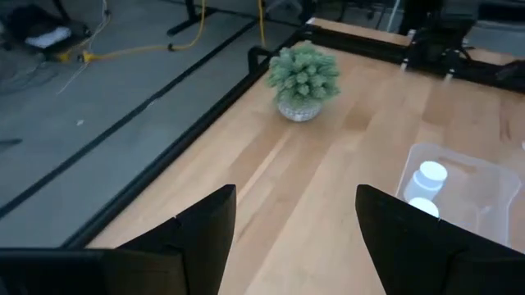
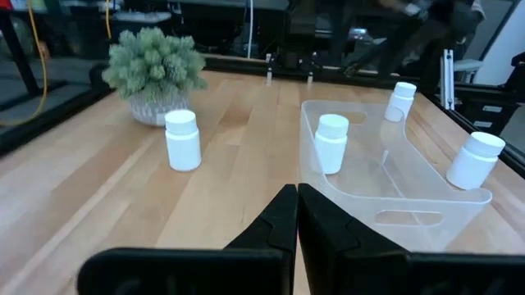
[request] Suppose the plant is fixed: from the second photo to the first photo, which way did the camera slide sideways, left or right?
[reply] Left
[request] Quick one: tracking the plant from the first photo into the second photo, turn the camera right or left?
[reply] Left
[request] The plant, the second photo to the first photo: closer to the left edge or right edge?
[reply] Right edge
